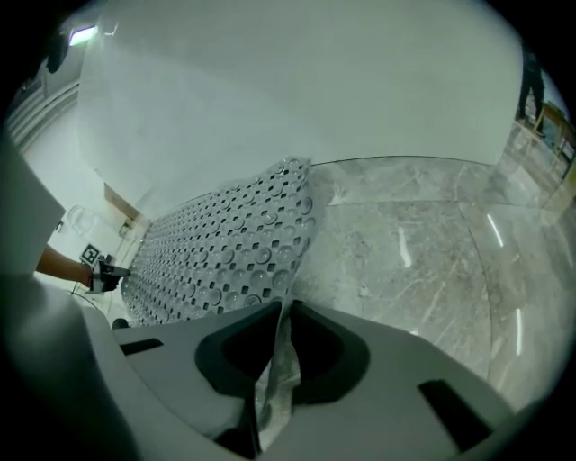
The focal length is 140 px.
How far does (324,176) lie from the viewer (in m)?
0.215

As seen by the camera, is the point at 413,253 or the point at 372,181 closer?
the point at 413,253

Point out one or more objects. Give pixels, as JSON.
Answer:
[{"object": "mat", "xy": [224, 253]}]

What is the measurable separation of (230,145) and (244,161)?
44 mm

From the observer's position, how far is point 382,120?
0.501ft

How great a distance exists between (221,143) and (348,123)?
0.807 feet

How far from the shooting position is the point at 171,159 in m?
0.281

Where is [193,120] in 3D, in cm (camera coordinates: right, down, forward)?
(-19.3, -22.8, 19.6)

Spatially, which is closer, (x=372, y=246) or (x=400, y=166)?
(x=372, y=246)

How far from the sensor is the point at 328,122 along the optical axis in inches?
7.14

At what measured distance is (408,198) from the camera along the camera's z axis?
0.458 feet

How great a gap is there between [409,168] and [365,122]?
102 mm

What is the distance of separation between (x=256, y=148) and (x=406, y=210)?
269 mm

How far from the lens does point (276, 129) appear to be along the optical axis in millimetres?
206

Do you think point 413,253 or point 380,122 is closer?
point 413,253

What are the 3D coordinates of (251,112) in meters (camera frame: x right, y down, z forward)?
(-0.064, -0.207, 0.185)

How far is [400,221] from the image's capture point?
0.131 m

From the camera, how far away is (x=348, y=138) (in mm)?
192
